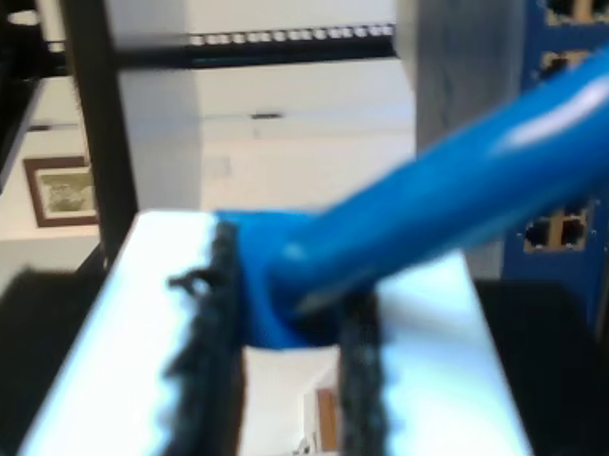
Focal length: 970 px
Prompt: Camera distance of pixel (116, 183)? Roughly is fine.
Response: 375 mm.

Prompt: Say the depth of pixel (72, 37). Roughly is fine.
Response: 347 mm.

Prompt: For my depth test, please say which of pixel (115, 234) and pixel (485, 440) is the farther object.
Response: Pixel (115, 234).

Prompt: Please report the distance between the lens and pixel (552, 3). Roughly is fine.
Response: 360 mm.

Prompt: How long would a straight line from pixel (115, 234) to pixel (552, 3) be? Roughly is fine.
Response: 188 mm.

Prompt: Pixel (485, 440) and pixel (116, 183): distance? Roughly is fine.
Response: 317 mm.

